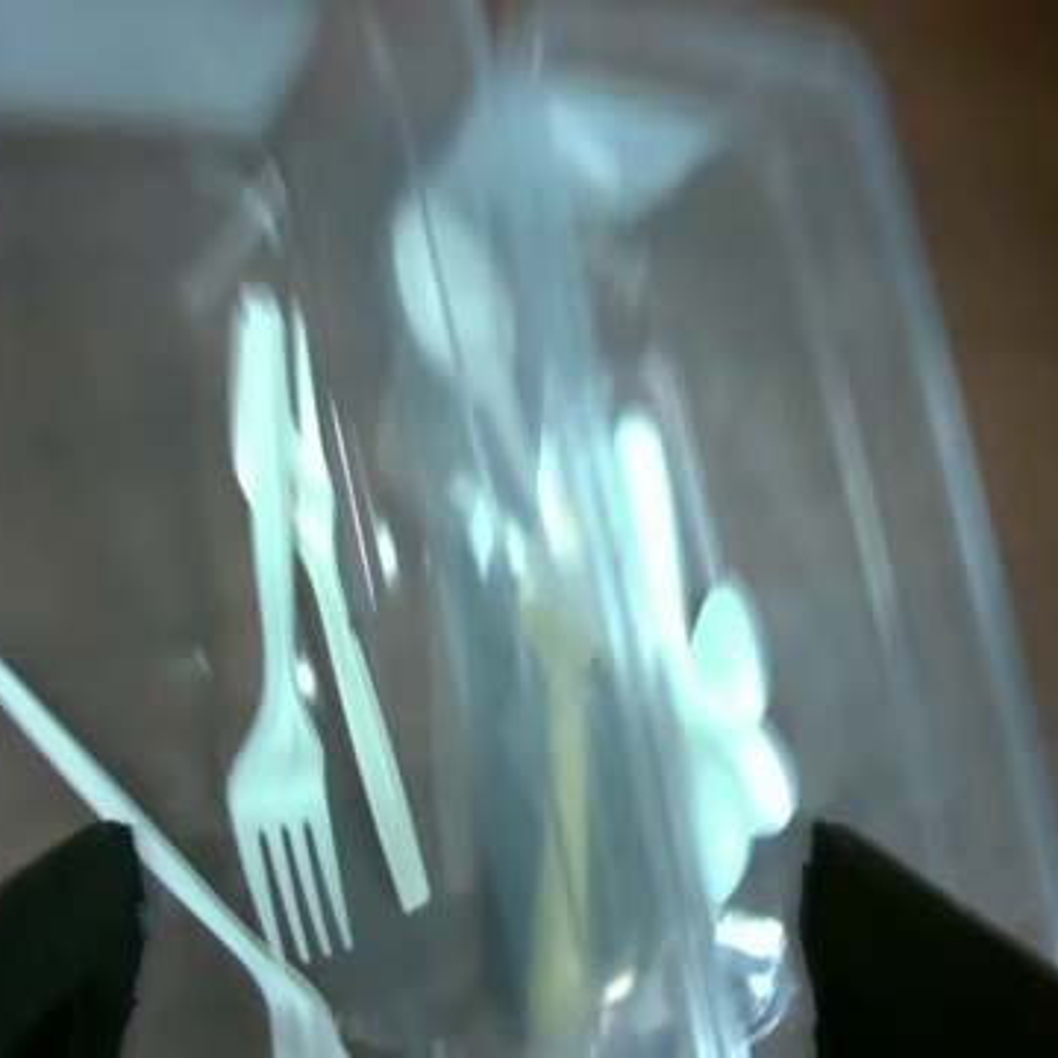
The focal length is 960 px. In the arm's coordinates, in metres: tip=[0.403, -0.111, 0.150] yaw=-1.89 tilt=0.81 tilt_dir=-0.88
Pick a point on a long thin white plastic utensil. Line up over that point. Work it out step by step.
Long thin white plastic utensil: at (301, 1012)
Where the gripper would land: (150, 782)
Gap right in the image ≈ 0.041 m
Gap up in the image ≈ -0.058 m
Image right, in the arm's axes = (cos(yaw), sin(yaw)) = (cos(-1.89), sin(-1.89)) = (-0.314, -0.949)
Image up, in the arm's axes = (-sin(yaw), cos(yaw)) = (0.949, -0.314)
Move = gap right × image right + gap up × image up = 0.041 × (-0.314, -0.949) + (-0.058) × (0.949, -0.314) = (-0.068, -0.021) m
New position = tip + move = (0.403, -0.111) + (-0.068, -0.021) = (0.335, -0.132) m
Length of the move = √((-0.068)² + (-0.021)²) = 0.071 m
Lined up before moving (within 0.02 m)? 0.071 ≥ 0.02, so no
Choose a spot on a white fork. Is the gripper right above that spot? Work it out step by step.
White fork: at (274, 792)
Where the gripper would land: (150, 782)
Gap right in the image ≈ 0.032 m
Gap up in the image ≈ -0.003 m
Image right, in the arm's axes = (cos(yaw), sin(yaw)) = (cos(-1.89), sin(-1.89)) = (-0.314, -0.949)
Image up, in the arm's axes = (-sin(yaw), cos(yaw)) = (0.949, -0.314)
Move = gap right × image right + gap up × image up = 0.032 × (-0.314, -0.949) + (-0.003) × (0.949, -0.314) = (-0.013, -0.029) m
New position = tip + move = (0.403, -0.111) + (-0.013, -0.029) = (0.390, -0.140) m
Length of the move = √((-0.013)² + (-0.029)²) = 0.032 m
Lined up (within 0.02 m)? 0.032 ≥ 0.02, so no
